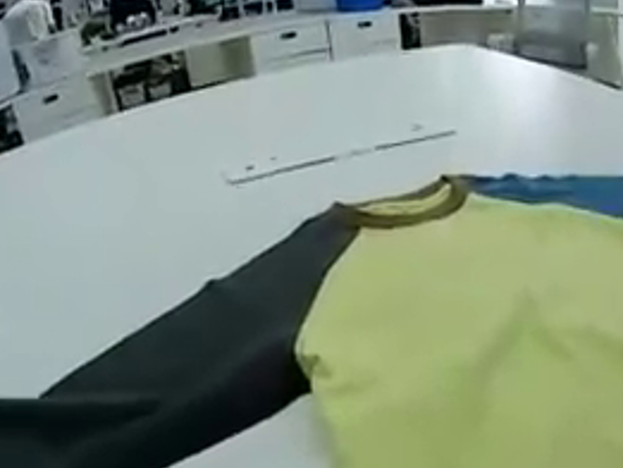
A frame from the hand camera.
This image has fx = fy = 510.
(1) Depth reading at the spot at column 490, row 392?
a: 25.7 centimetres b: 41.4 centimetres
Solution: a
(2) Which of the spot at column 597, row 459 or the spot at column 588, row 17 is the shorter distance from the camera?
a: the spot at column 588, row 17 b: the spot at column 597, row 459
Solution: b
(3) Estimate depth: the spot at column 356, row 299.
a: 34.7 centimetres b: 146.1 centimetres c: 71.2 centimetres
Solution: a
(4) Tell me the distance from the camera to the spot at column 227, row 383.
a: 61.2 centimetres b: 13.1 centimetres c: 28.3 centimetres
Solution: c
